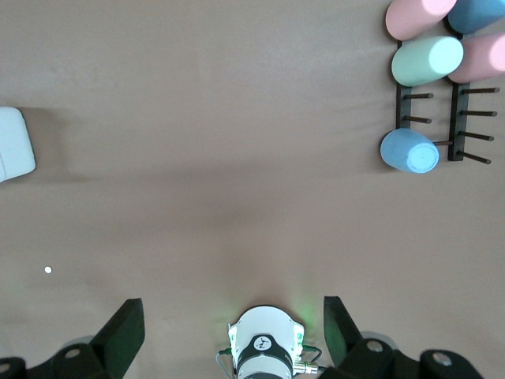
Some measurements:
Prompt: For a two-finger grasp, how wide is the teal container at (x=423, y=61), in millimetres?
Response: ~65 mm

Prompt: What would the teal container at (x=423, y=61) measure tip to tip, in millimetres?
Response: ~122 mm

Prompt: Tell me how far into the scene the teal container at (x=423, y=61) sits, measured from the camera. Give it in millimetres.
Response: ~466 mm

